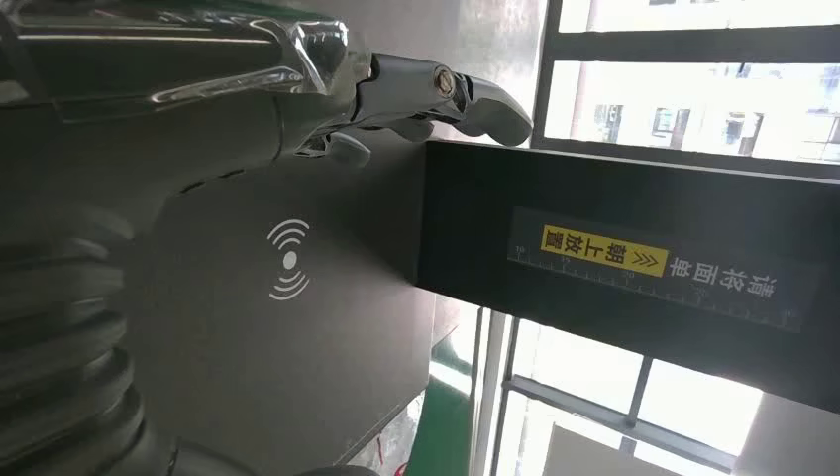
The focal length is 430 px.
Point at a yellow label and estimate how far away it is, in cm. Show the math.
Pixel: (610, 252)
Edges: (543, 236), (664, 263)
Size in pixels = √((664 - 543)² + (263 - 236)²) = 124 px
Real size ≈ 8.3 cm
Distance from the camera = focal length × real size / size in pixels = 430 × 8.3 / 124 = 28.8 cm
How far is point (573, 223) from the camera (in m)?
0.310
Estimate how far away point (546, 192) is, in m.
0.317
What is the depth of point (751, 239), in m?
0.254
